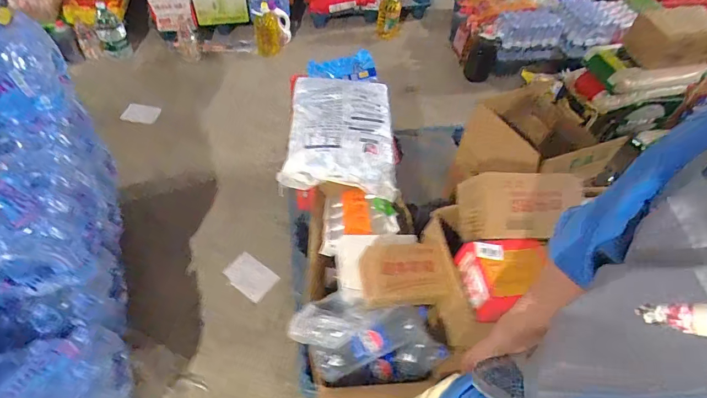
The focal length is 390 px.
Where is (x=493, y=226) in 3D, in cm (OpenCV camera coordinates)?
(33.7, 6.5, 95.8)

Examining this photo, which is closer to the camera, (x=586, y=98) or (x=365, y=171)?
(x=365, y=171)

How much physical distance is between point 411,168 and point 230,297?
0.91 m

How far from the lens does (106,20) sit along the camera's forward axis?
2212 mm

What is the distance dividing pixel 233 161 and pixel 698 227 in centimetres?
197.1

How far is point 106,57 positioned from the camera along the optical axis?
7.662 feet

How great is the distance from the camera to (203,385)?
1378 millimetres

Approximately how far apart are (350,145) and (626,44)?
132.2cm

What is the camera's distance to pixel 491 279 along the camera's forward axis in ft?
2.88

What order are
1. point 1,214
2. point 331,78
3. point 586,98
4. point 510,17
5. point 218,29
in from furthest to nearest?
point 218,29 → point 510,17 → point 586,98 → point 331,78 → point 1,214

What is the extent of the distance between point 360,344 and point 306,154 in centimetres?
61.4

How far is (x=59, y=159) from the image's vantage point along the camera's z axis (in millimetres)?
1101

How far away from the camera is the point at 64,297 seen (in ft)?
3.48

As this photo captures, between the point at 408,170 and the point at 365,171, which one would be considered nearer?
the point at 365,171

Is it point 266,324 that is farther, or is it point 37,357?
point 266,324

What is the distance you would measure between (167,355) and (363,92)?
1.20 metres

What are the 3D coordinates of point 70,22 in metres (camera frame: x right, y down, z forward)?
(-1.691, -1.053, 2.182)

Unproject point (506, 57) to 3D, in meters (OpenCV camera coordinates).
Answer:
(0.868, -0.805, 2.226)

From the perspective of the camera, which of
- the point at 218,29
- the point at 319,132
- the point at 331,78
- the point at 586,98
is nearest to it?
the point at 319,132

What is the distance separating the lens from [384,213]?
1.24 meters

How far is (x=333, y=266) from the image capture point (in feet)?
3.90

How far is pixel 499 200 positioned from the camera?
959 millimetres

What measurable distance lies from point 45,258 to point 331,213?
816mm
